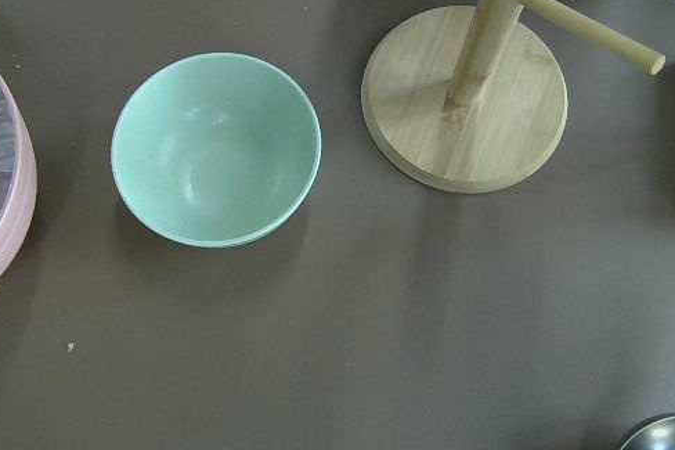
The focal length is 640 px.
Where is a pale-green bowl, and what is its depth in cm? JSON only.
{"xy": [217, 136], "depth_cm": 45.8}
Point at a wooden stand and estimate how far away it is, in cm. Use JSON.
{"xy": [464, 92], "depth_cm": 44.4}
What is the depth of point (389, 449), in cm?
40.0
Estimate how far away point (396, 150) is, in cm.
45.5
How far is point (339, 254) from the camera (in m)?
0.442
